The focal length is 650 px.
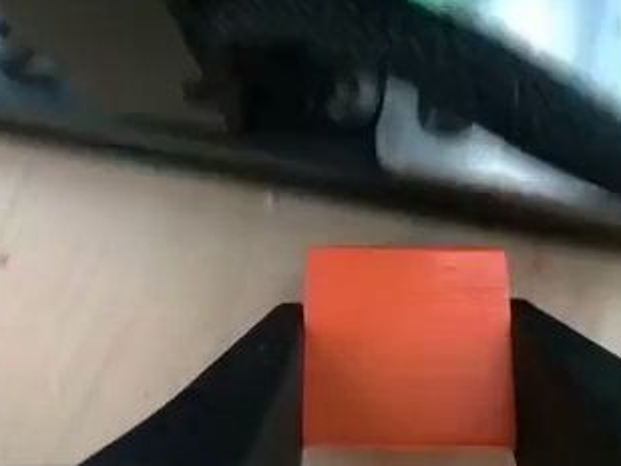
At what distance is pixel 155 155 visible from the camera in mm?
125

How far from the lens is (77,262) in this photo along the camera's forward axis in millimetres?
122

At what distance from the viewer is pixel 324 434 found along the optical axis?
95 millimetres

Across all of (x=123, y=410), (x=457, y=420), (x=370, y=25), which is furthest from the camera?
(x=123, y=410)

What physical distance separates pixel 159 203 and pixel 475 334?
63mm

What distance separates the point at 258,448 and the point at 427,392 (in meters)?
0.036

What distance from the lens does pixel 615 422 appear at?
0.064 metres

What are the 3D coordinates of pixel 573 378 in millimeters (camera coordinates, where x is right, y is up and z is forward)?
(30, -17, 74)

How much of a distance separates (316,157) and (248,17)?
3.5 centimetres

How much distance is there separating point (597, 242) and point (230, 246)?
0.214 feet

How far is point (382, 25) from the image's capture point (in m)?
0.072

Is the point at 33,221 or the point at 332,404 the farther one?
the point at 33,221

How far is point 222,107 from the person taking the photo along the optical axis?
80 millimetres

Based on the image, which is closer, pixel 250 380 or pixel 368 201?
pixel 250 380

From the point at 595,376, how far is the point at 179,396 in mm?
47

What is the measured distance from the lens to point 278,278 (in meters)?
0.117

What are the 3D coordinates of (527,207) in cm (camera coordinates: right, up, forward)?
(3.6, 0.4, 10.7)

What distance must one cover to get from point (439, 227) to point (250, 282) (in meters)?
0.035

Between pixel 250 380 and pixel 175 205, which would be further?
pixel 175 205

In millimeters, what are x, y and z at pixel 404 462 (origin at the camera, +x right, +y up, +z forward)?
(16, -38, 106)

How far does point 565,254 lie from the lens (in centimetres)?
11.2

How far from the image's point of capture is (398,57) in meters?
0.073

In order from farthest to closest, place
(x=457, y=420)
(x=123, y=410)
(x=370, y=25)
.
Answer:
(x=123, y=410), (x=457, y=420), (x=370, y=25)
